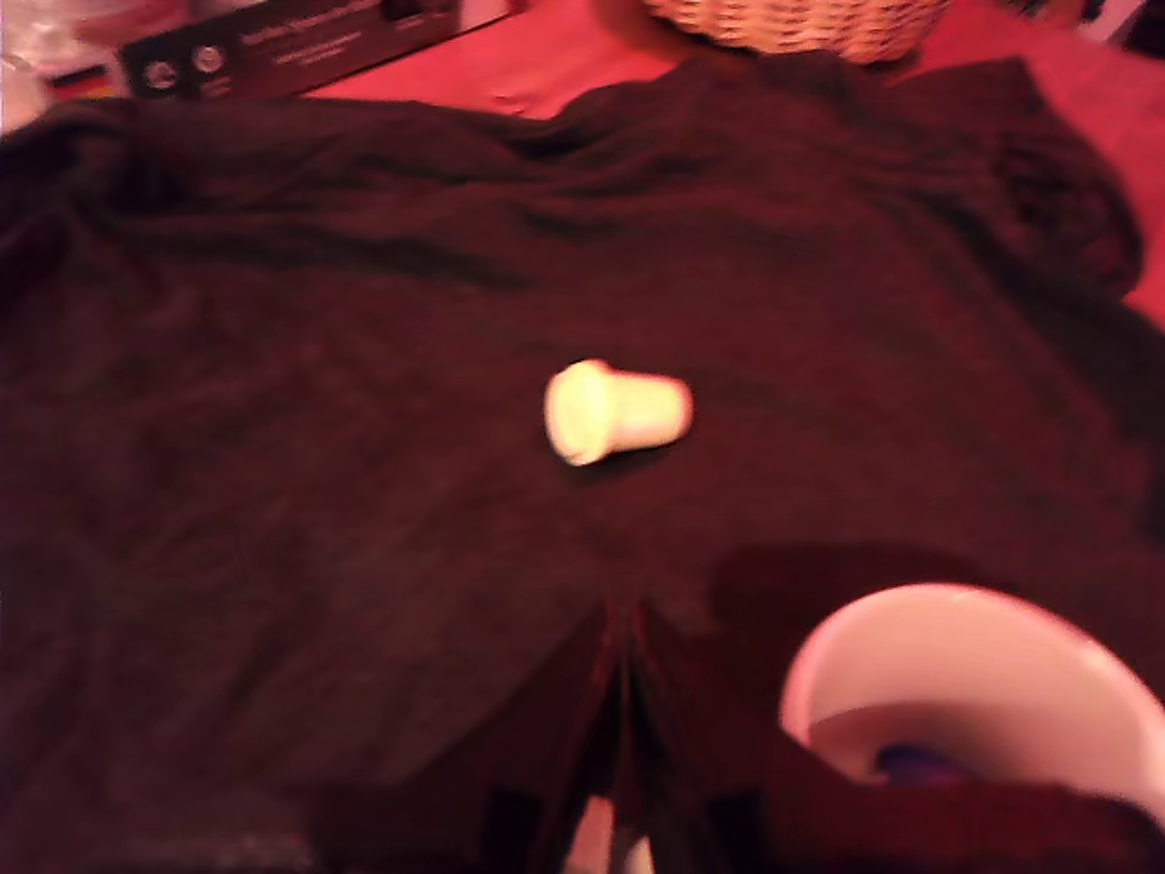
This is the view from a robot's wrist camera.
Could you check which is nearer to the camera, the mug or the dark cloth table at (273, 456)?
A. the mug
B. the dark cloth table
A.
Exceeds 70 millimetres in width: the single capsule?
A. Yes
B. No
B.
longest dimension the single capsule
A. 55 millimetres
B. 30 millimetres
A.
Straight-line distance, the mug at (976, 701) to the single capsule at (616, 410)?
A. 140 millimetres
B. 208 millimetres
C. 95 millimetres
A.
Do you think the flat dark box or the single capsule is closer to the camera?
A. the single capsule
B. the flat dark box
A.
